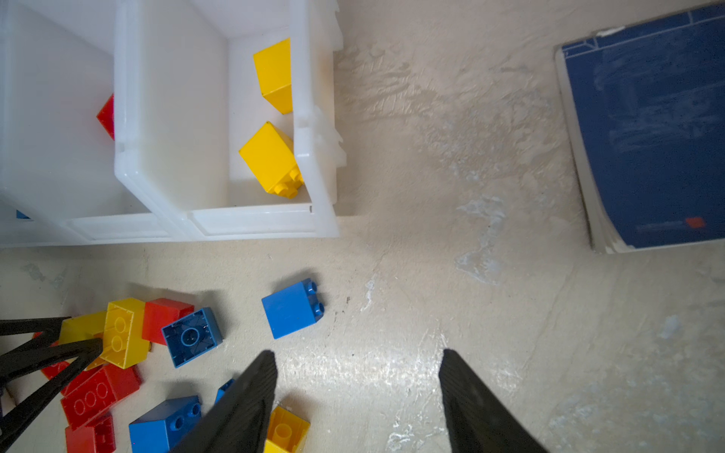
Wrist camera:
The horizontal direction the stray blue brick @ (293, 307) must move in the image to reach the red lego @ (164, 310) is left.
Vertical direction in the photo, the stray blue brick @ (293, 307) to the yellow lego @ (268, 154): up.
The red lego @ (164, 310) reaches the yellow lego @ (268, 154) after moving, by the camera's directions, 10.5 cm to the right, 11.8 cm up and 4.0 cm back.
